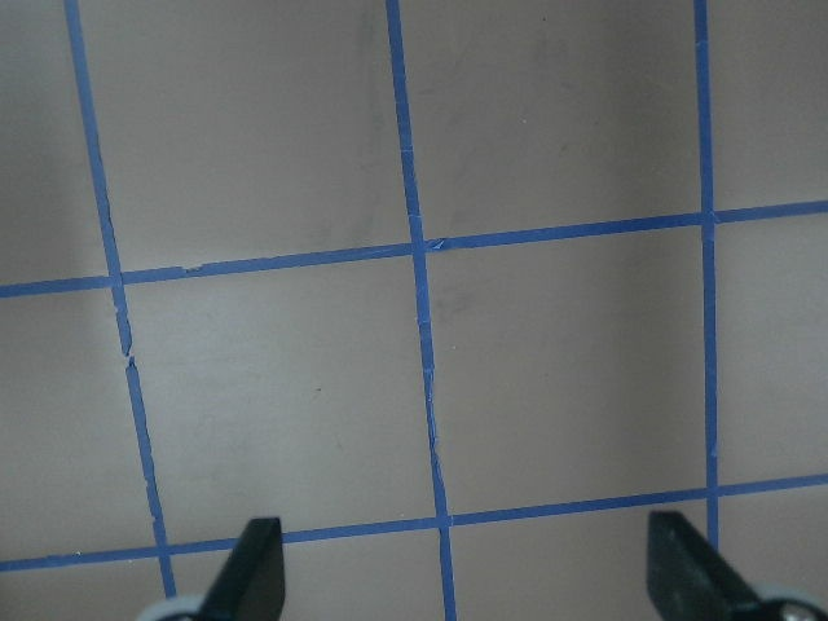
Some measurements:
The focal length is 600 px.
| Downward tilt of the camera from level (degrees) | 81 |
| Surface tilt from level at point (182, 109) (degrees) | 0 |
